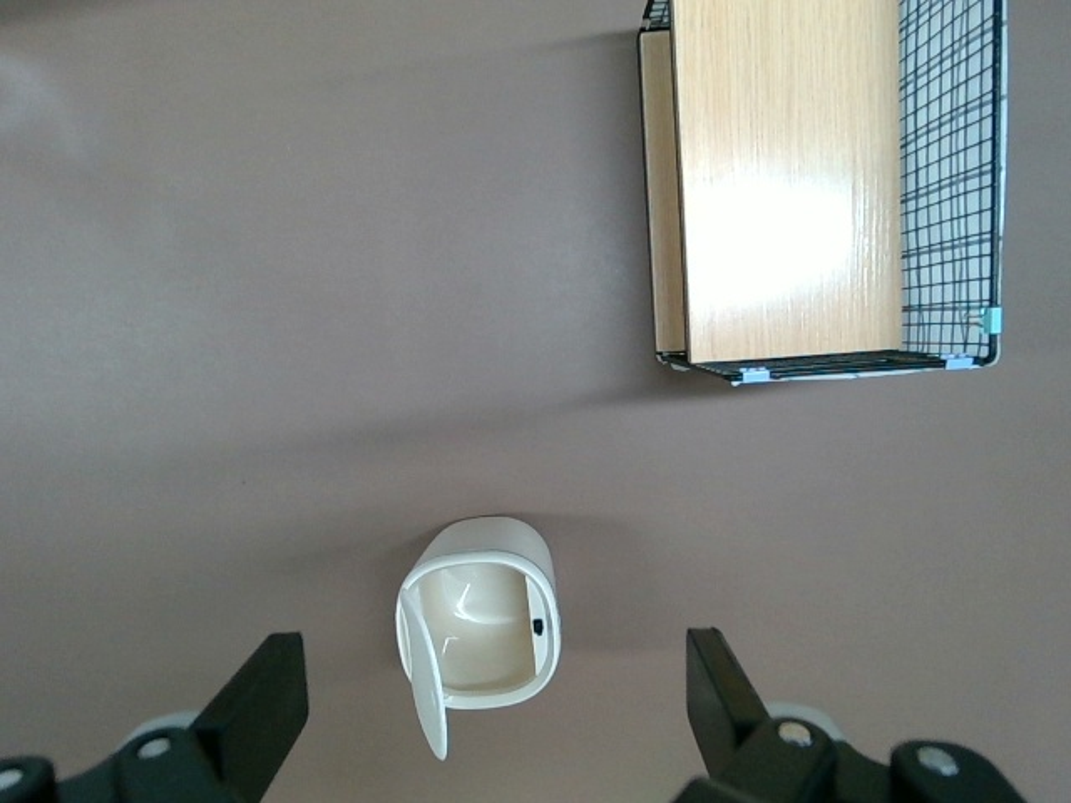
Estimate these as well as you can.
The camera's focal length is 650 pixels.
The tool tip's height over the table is 48.5 cm.
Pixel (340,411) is 0.0 cm above the table.
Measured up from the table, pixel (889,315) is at 15.0 cm.
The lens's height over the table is 63.2 cm.
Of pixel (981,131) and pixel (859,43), pixel (859,43) is lower.
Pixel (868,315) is 14.9 cm above the table.
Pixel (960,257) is 21.1 cm above the table.
